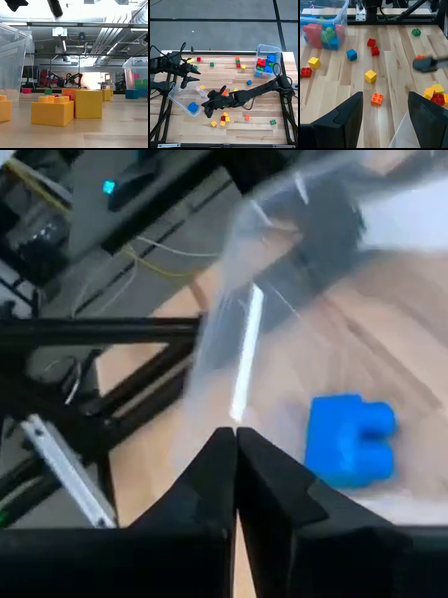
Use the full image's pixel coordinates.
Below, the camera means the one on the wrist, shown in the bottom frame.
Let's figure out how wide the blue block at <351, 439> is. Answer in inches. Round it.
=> I'd estimate 2 inches.
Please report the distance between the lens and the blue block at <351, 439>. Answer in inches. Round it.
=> About 12 inches from the camera.
